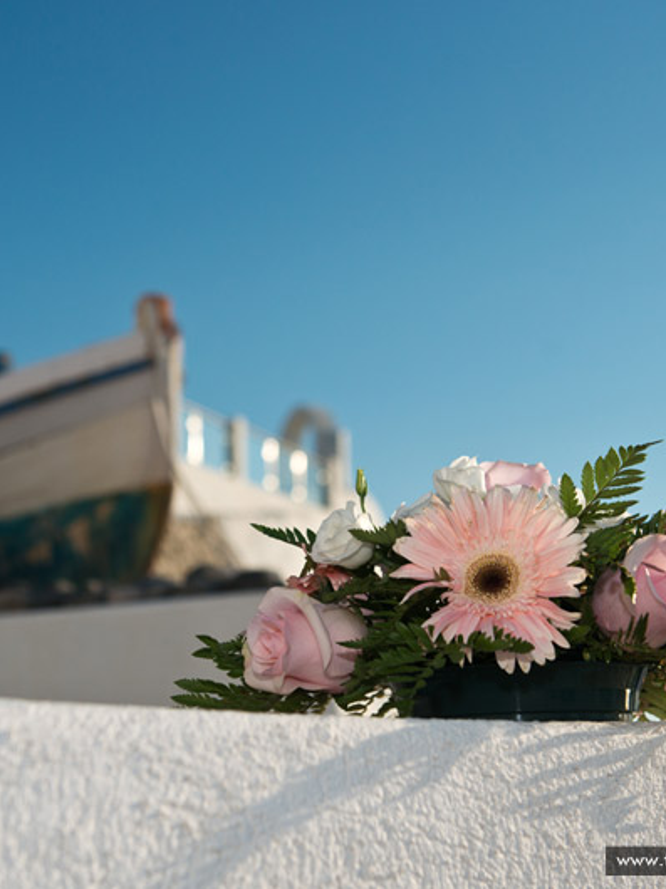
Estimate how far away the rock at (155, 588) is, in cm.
446.1
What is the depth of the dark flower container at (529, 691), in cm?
109.3
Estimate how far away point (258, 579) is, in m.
4.199
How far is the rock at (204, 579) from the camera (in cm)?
425.8
